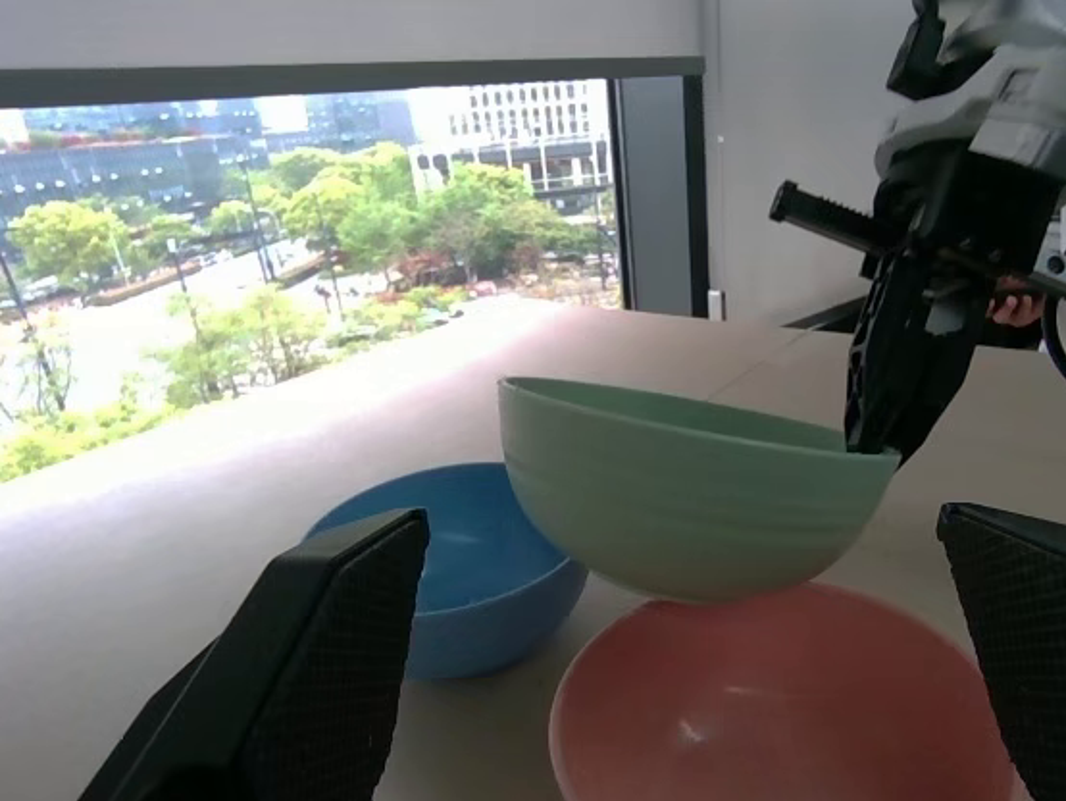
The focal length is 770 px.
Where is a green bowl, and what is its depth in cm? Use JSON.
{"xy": [695, 501], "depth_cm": 21.3}
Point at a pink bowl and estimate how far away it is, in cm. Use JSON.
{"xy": [784, 759], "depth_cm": 26.0}
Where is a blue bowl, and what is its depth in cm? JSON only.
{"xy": [497, 615], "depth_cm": 29.0}
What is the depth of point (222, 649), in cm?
6.5
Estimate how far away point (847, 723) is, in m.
0.262
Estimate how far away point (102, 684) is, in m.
0.341
